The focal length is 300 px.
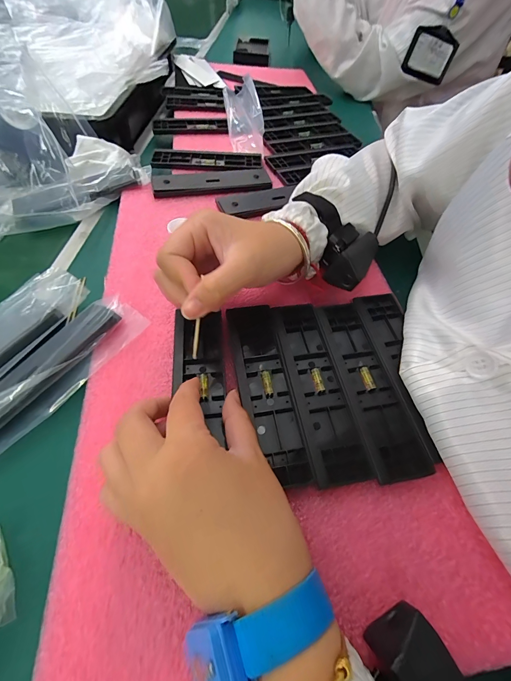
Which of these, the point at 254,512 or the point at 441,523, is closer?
the point at 254,512

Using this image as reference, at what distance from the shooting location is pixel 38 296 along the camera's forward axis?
0.912 feet

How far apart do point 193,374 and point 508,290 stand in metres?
0.25

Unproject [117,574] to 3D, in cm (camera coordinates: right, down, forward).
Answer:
(-8.1, 13.8, 17.8)

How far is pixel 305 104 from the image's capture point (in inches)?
23.08

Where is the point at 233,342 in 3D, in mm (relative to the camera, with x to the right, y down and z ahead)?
(-20, 2, 271)

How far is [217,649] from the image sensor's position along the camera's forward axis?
125 mm

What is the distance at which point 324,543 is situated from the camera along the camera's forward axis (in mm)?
193

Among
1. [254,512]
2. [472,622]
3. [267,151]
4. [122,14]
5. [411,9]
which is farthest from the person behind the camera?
[411,9]

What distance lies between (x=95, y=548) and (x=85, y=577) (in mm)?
14

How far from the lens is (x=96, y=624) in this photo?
0.17 metres

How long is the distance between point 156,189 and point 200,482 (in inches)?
14.60

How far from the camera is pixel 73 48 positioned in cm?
47.6

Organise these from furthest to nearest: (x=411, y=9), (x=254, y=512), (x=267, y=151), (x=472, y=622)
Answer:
1. (x=411, y=9)
2. (x=267, y=151)
3. (x=472, y=622)
4. (x=254, y=512)

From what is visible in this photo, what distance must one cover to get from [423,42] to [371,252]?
25.19 inches

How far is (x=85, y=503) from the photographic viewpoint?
197 millimetres

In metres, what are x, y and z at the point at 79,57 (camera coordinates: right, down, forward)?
(-0.274, -0.441, 0.470)

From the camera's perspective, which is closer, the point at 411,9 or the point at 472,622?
the point at 472,622

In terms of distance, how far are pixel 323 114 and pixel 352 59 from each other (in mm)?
188

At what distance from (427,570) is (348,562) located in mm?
49

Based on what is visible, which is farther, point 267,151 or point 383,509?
point 267,151

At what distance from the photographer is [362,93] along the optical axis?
0.67m

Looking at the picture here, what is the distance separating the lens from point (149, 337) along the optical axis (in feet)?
0.90
